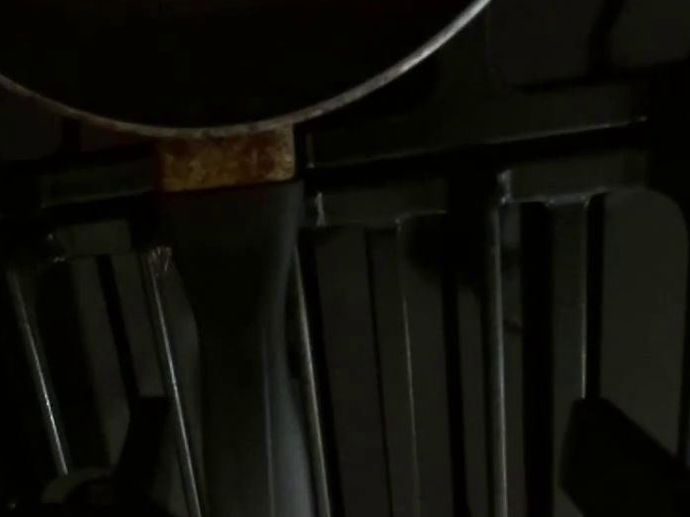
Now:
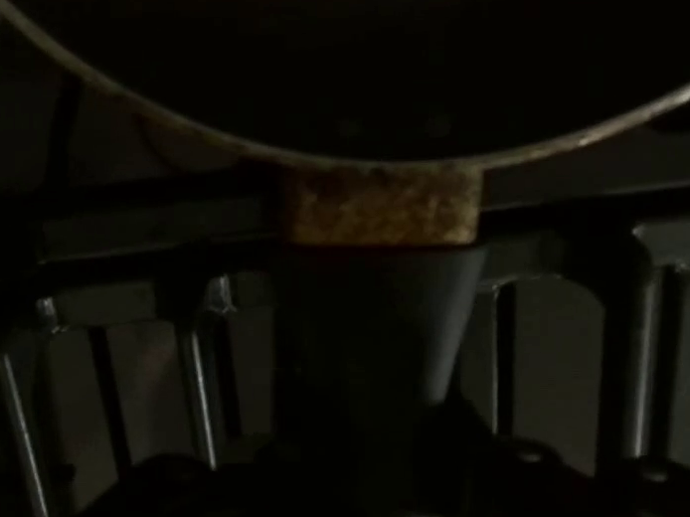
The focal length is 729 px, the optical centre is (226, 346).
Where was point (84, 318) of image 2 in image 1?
[80, 249]
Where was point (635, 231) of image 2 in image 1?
[504, 174]
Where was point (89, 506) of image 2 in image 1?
on the gripper
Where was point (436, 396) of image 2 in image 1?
moved
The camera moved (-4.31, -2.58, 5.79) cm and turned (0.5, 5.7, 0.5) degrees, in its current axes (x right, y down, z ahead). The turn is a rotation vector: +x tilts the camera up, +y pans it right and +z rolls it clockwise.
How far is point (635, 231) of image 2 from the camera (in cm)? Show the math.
Match in image 1: (504, 174)
Lens distortion: small
Without the rotation = (504, 174) rotated by (-0.5, -5.7, -0.5) degrees = (422, 184)
Shift in x = 422 - 635 = -213 px
Pixels from centre = 422 - 226 = 196 px
Depth = (focal length × move right - pixels from centre × move ahead) / shift = (729 × (-4.31) - 196 × 5.79) / (-213) = (-3141.99 - 1134.84) / (-213) = -4276.83 / (-213) = 20.1 cm
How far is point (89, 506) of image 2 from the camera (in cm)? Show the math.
Match in image 1: it moves with the camera, so can't triangulate
Estimated depth ≈ 11.2 cm
